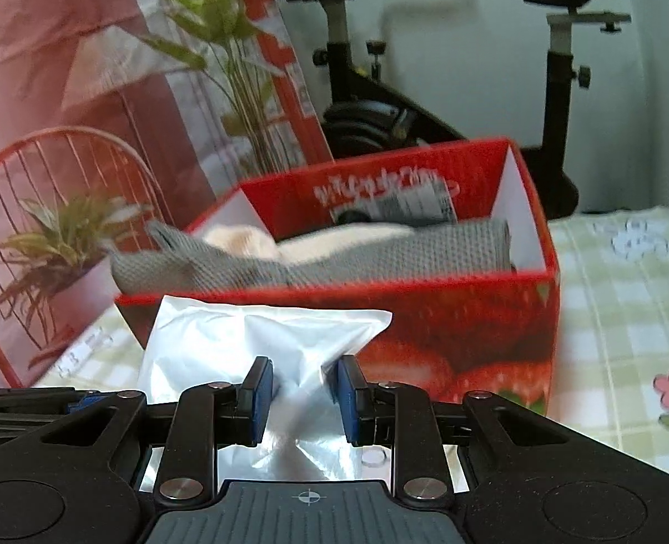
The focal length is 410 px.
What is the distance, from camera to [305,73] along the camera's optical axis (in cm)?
111.5

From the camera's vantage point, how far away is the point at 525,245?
237 mm

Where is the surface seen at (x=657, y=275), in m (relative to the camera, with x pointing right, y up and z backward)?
(0.314, -0.004, -0.312)

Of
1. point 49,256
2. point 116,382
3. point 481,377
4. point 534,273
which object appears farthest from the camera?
point 49,256

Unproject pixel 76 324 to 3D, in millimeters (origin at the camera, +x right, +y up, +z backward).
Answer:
(-433, -89, -599)

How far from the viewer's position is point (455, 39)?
107.9 centimetres

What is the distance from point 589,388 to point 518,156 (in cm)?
19.2

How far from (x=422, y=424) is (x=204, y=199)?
2.630 feet

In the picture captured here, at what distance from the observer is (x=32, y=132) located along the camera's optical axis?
0.502 meters

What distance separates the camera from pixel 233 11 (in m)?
0.796

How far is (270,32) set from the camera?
2.916 ft

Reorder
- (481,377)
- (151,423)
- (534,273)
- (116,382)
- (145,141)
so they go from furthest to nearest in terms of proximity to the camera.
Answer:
(145,141) > (116,382) > (481,377) > (534,273) > (151,423)

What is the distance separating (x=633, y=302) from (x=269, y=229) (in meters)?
0.399

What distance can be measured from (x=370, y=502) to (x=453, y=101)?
133.1 centimetres

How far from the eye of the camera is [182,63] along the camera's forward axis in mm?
718

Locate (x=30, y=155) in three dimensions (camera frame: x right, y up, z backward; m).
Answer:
(-0.474, 0.184, -0.507)

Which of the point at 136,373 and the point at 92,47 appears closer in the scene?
the point at 136,373

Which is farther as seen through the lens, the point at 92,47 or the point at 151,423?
the point at 92,47

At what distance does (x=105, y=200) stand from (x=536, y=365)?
681 mm

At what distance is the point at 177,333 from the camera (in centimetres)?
17.4

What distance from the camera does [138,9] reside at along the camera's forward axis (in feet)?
2.013

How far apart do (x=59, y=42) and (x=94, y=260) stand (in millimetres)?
393

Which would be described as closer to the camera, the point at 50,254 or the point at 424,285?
the point at 424,285
